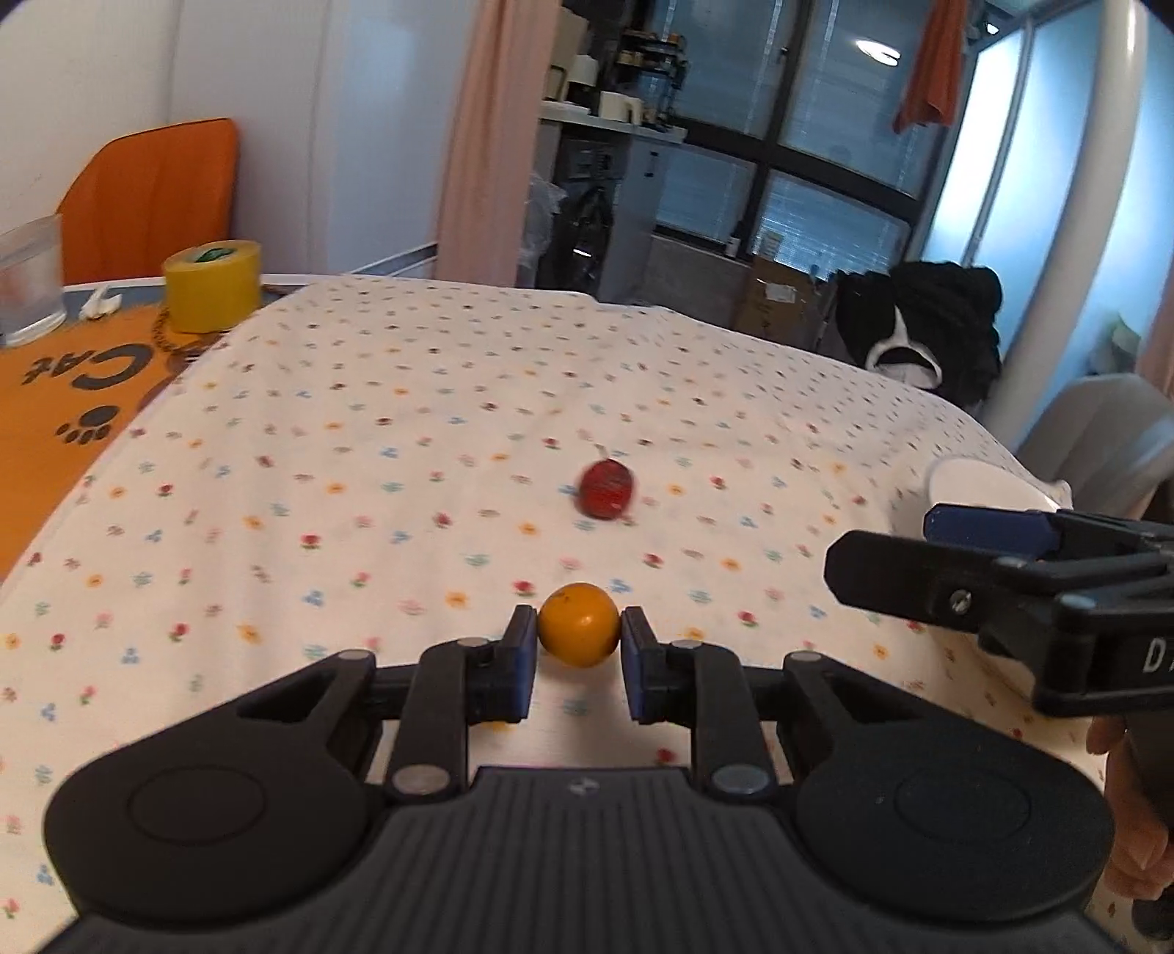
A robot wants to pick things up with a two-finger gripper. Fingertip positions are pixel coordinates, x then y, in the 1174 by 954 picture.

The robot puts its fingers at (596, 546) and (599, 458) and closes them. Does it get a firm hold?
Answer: Yes

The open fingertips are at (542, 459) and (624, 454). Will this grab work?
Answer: No

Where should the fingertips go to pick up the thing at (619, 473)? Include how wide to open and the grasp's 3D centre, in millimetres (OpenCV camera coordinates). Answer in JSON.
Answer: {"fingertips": [[555, 484], [652, 512]], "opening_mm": 45, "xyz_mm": [10, 4, 241]}

